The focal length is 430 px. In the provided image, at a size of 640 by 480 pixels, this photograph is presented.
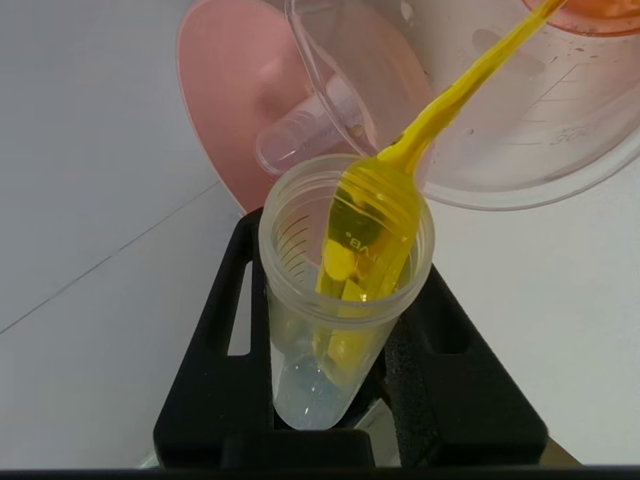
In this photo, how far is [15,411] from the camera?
1.274 ft

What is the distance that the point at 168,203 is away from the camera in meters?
0.390

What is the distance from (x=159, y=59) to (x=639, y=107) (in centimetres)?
27.1

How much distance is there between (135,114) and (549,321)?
30.6cm

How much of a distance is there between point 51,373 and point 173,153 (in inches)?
9.72

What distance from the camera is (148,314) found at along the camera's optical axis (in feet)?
1.533

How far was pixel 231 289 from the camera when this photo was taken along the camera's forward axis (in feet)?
0.308

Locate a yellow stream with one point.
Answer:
(463, 81)

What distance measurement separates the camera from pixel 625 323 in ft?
0.756

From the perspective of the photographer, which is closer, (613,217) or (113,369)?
(613,217)

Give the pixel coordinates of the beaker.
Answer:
[564, 126]

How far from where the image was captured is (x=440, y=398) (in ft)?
0.234

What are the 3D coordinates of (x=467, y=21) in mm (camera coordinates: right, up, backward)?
(64, 96, -193)

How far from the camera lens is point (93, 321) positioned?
402 mm

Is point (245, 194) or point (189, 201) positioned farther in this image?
point (189, 201)

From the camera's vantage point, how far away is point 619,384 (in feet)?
0.850

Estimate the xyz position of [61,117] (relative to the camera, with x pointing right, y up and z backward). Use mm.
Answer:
(-164, 78, -258)

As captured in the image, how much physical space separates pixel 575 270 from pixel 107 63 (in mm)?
297

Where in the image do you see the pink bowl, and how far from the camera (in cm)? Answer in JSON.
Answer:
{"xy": [223, 100], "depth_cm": 25.4}
